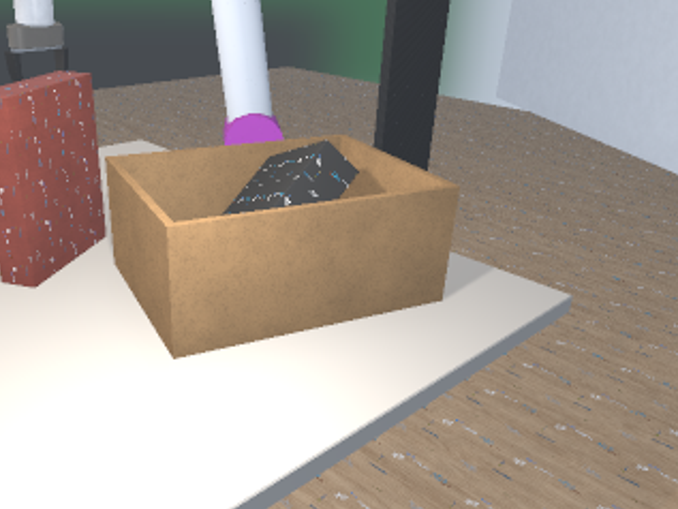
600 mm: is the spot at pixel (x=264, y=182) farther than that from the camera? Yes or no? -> Yes.
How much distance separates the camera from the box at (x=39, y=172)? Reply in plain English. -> 913 mm.
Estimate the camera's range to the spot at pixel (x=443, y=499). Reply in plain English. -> Depth: 1506 mm.
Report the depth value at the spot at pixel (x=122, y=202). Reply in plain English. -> It's roughly 901 mm from the lens.
